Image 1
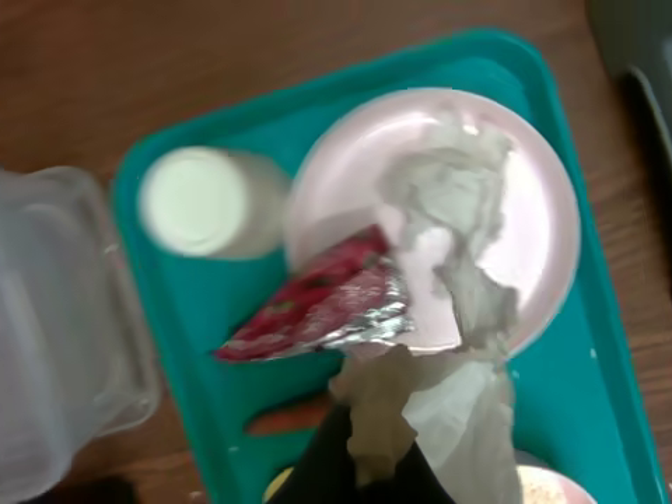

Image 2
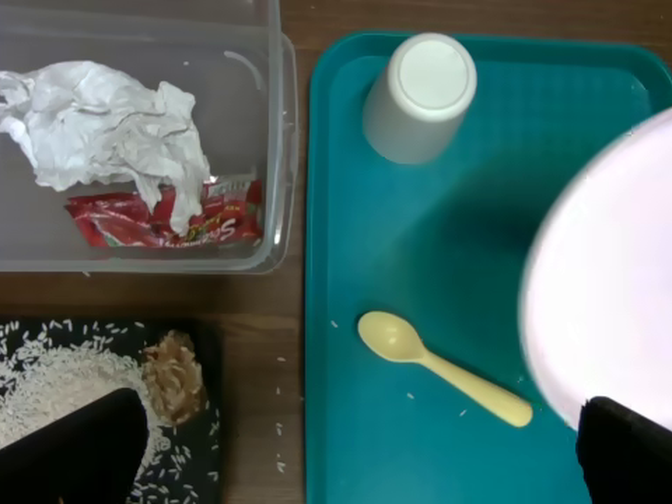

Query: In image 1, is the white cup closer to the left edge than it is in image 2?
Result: yes
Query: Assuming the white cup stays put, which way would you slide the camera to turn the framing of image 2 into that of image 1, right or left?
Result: right
